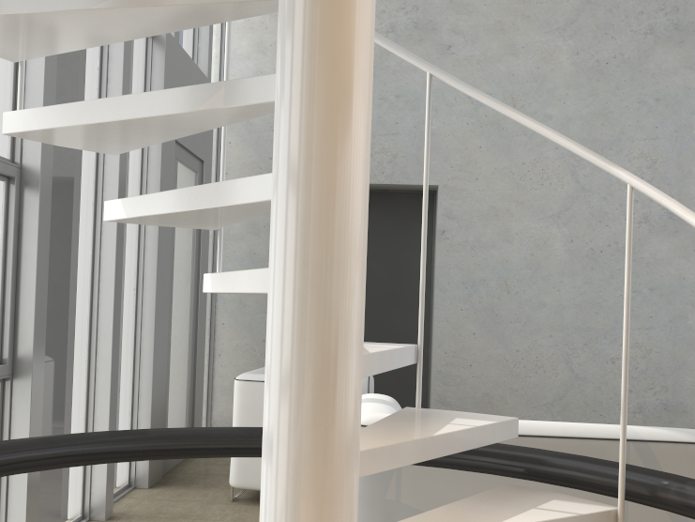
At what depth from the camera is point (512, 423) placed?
246 centimetres

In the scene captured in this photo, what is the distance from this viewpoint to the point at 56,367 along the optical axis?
12.1 feet

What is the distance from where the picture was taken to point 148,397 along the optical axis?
4.79 meters

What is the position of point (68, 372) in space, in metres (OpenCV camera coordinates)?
(-1.30, 0.52, 3.83)

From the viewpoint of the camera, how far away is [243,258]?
6.83 metres

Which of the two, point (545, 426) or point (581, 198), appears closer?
point (545, 426)

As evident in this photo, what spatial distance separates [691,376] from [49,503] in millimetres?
4999

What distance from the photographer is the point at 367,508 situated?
2995 mm

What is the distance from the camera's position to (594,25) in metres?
6.78

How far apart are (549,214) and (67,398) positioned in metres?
4.23

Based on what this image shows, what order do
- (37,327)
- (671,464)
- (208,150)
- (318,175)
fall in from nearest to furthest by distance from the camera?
(318,175), (671,464), (37,327), (208,150)

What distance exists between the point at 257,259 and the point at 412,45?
7.05ft

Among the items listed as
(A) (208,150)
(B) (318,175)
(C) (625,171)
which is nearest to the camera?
(B) (318,175)

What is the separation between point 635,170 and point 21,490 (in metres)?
5.27

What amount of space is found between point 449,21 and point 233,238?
8.19ft

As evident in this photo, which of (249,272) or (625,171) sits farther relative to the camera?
(625,171)

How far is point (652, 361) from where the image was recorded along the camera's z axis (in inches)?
260

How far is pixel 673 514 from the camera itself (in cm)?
293

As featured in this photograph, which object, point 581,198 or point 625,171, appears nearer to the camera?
point 625,171

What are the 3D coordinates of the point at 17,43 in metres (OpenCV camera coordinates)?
(-0.82, -0.54, 2.06)

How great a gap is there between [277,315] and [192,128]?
2.12 ft

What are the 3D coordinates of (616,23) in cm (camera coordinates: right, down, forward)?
(214, -188, 677)

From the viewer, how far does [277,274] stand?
1641 mm
